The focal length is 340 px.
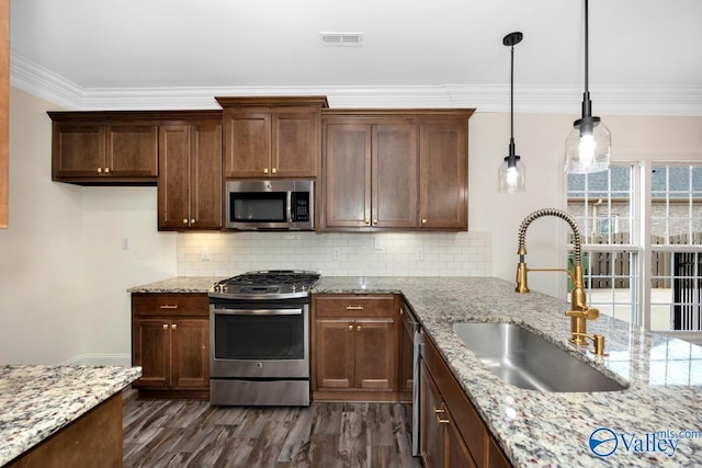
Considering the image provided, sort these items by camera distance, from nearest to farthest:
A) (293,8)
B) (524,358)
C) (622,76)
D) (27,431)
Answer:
(27,431) → (524,358) → (293,8) → (622,76)

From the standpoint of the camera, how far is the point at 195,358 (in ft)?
9.18

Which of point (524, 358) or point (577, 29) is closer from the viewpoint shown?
point (524, 358)

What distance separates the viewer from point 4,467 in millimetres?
725

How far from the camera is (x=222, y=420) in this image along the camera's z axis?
252 centimetres

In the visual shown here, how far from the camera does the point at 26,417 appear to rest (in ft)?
2.55

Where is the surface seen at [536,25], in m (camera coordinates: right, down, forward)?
(1.23, -1.37, 2.26)

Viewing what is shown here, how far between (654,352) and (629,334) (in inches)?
8.3

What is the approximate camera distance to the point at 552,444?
0.70 metres

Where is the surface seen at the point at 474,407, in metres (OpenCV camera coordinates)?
(0.35, 0.49, 0.97)

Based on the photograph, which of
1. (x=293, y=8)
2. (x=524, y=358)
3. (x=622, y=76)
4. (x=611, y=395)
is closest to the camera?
(x=611, y=395)

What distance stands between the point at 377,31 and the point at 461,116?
1.08m

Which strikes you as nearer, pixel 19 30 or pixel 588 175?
pixel 19 30

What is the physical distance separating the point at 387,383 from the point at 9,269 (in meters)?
3.14

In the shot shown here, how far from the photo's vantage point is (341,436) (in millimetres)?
2297

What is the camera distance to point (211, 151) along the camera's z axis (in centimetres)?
301

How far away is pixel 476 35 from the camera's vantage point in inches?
92.8

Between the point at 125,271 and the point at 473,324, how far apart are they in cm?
331

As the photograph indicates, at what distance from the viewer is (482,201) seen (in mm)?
3318

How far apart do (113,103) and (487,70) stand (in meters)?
3.45

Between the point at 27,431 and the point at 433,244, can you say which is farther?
the point at 433,244

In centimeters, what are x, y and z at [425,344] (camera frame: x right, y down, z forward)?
(38, 56, 174)

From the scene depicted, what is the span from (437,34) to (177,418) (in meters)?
3.34
